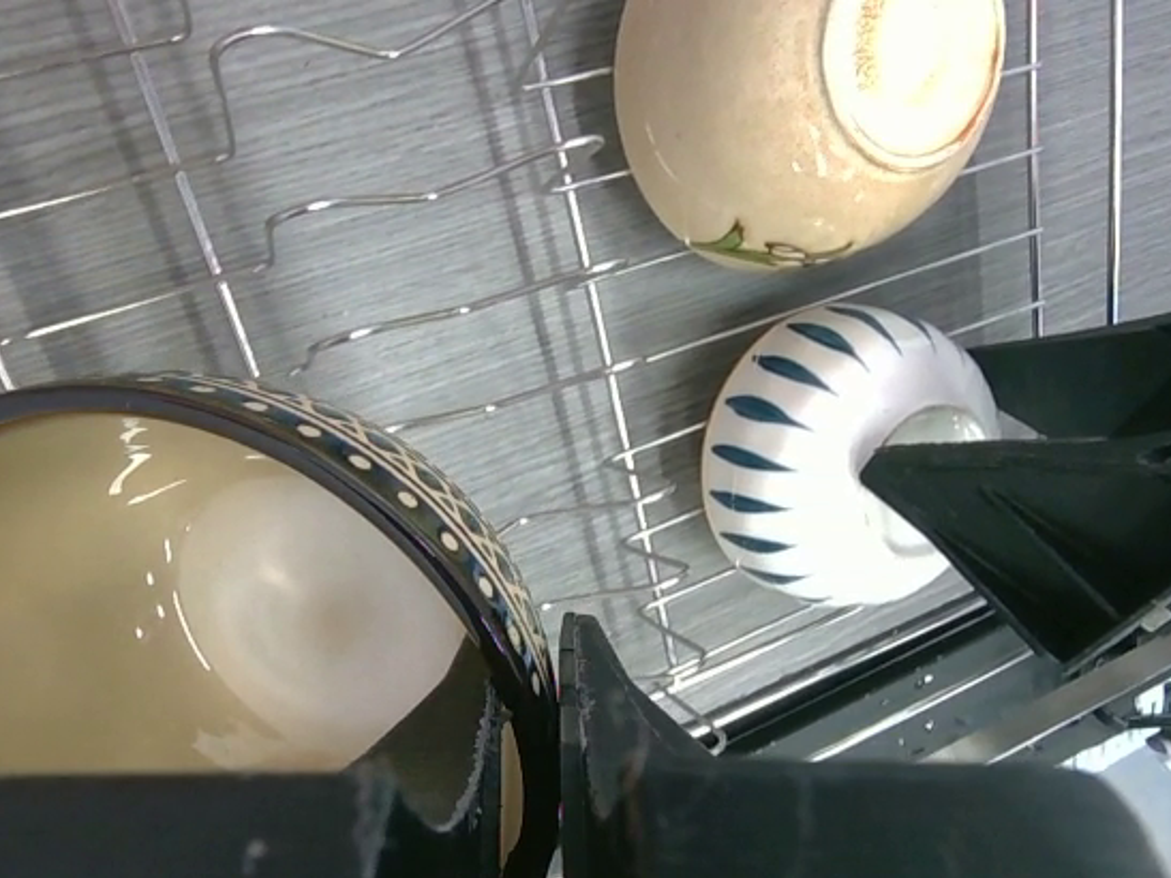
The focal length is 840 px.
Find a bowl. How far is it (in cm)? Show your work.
Pixel: (793, 129)
Edge pixels: (621, 135), (979, 135)
Span in pixels = 979 − 621 = 358 px
True span ≈ 10.1 cm
Distance = focal length × true span / span in pixels = 840 × 10.1 / 358 = 23.7 cm
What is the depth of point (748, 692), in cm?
38.1
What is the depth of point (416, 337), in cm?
28.4
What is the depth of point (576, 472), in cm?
31.9
